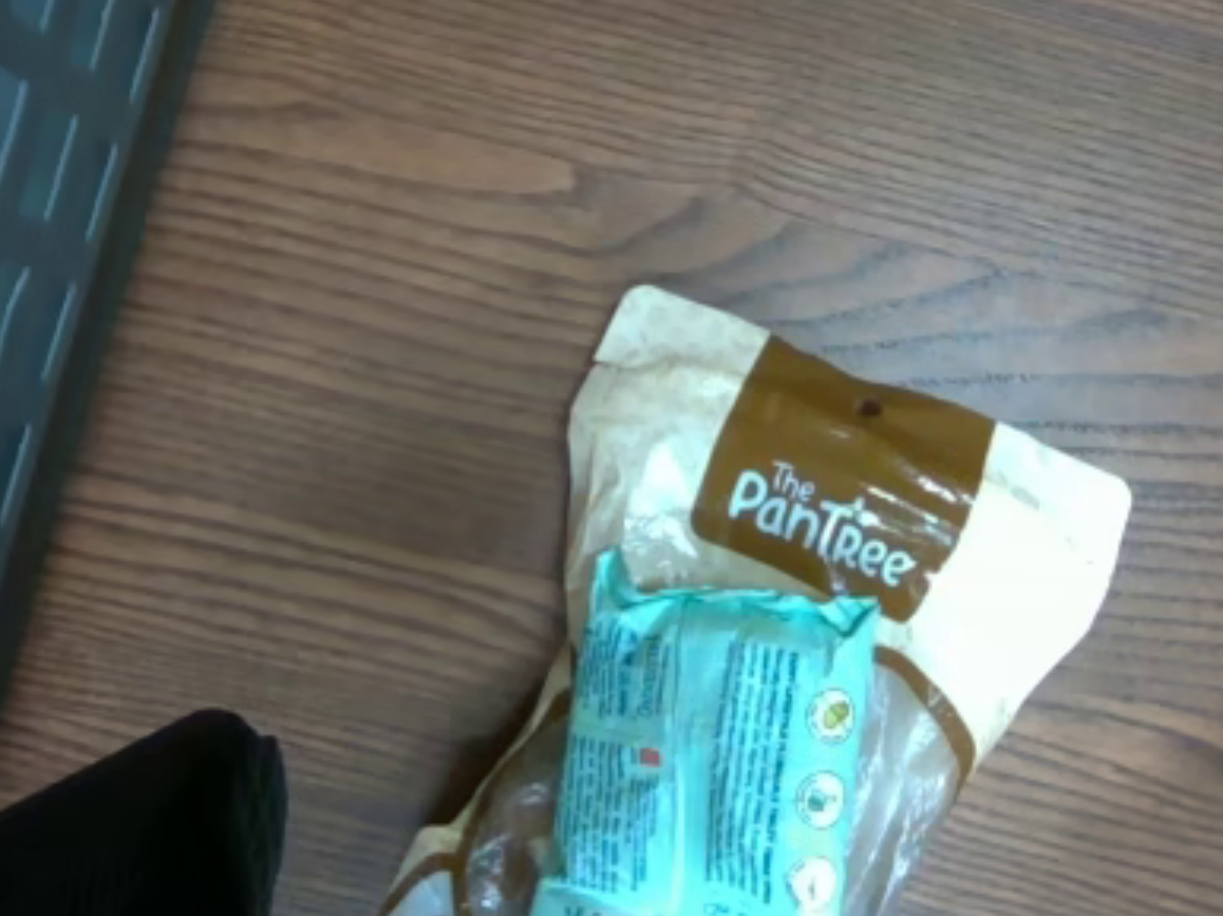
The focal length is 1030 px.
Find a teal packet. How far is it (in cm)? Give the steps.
Location: (695, 879)
Edge pixels: (565, 762), (854, 798)
Span in pixels = √((854 − 565)² + (798 − 762)²) = 291 px
Real span ≈ 7.0 cm
Depth = focal length × real span / span in pixels = 1030 × 7.0 / 291 = 24.8 cm
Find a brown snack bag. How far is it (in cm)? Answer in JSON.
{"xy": [777, 473], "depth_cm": 27.1}
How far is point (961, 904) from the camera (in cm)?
30.3
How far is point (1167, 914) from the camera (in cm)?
30.7
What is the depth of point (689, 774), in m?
0.243
